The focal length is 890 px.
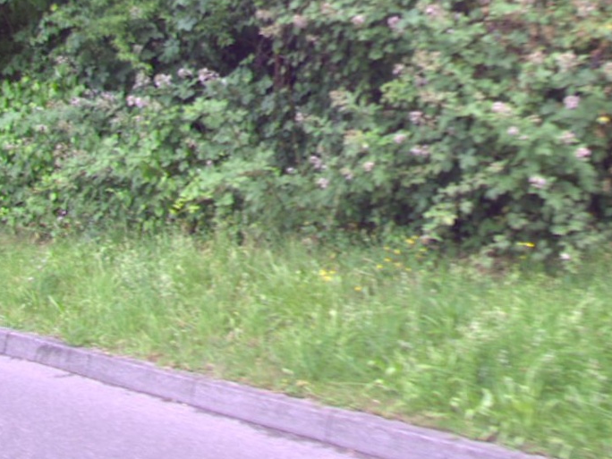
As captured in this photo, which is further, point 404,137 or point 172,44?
point 172,44

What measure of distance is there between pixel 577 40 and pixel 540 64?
0.90ft

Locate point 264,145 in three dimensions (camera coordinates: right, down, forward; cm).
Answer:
(-34, -68, 735)

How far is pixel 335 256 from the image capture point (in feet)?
21.6

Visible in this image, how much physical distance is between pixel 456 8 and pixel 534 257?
5.49 ft

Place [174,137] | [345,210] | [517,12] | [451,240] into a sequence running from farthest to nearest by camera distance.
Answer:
[174,137]
[345,210]
[451,240]
[517,12]

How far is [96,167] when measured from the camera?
24.3ft

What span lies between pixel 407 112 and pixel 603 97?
4.88 ft

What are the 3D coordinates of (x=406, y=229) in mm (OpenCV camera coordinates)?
(712, -2, 6322)

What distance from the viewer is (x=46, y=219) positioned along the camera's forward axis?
27.7ft

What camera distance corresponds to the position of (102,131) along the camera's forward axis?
8.76m

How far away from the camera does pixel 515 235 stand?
5.57m

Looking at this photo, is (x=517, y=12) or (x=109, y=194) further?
(x=109, y=194)

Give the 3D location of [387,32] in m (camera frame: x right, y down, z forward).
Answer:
(0.57, -1.33, 6.11)

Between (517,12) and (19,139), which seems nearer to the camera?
(517,12)

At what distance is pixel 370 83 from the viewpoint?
661cm

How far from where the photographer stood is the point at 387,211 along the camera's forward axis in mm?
6373

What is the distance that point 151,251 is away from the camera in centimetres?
752

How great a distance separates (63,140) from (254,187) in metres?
3.03

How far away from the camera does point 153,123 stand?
25.5 ft

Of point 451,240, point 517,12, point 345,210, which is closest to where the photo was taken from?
point 517,12

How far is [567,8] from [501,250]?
5.05ft

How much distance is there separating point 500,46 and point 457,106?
64cm
